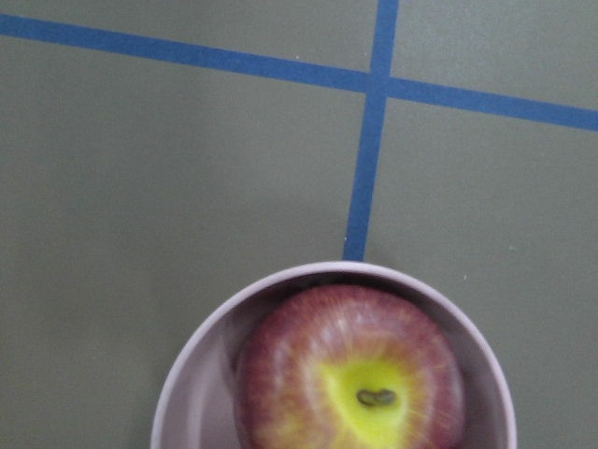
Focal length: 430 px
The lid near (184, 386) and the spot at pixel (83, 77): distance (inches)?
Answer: No lid visible
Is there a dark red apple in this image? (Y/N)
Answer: Y
